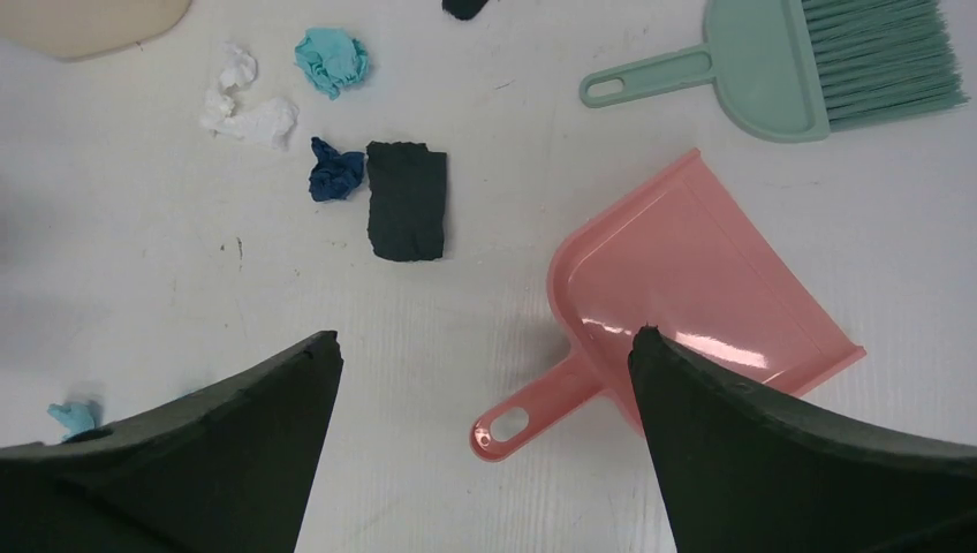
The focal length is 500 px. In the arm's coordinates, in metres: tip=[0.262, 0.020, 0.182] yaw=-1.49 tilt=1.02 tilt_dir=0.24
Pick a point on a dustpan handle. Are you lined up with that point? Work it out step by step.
Dustpan handle: at (536, 408)
Going straight down, the gripper lands at: (557, 339)
Gap right in the picture ~ -0.009 m
Gap up in the picture ~ -0.037 m
Picture right, in the arm's axes = (cos(yaw), sin(yaw)) = (cos(-1.49), sin(-1.49)) = (0.081, -0.997)
Picture up, in the arm's axes = (-sin(yaw), cos(yaw)) = (0.997, 0.081)
Move = gap right * picture right + gap up * picture up = -0.009 * (0.081, -0.997) + (-0.037) * (0.997, 0.081) = (-0.038, 0.006) m
Goal = tip + move = (0.262, 0.020) + (-0.038, 0.006) = (0.224, 0.026) m
Length of the move = sqrt((-0.038)**2 + 0.006**2) = 0.038 m
Lined up (within 0.02 m)? 0.038 >= 0.02, so no
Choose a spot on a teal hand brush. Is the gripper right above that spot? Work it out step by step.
Teal hand brush: at (796, 69)
Going straight down, the gripper lands at: (557, 339)
Gap right in the picture ~ 0.143 m
Gap up in the picture ~ 0.156 m
Picture right, in the arm's axes = (cos(yaw), sin(yaw)) = (cos(-1.49), sin(-1.49)) = (0.081, -0.997)
Picture up, in the arm's axes = (-sin(yaw), cos(yaw)) = (0.997, 0.081)
Move = gap right * picture right + gap up * picture up = 0.143 * (0.081, -0.997) + 0.156 * (0.997, 0.081) = (0.167, -0.130) m
Goal = tip + move = (0.262, 0.020) + (0.167, -0.130) = (0.429, -0.110) m
Length of the move = sqrt(0.167**2 + (-0.130)**2) = 0.212 m
Lined up (within 0.02 m)? 0.212 >= 0.02, so no
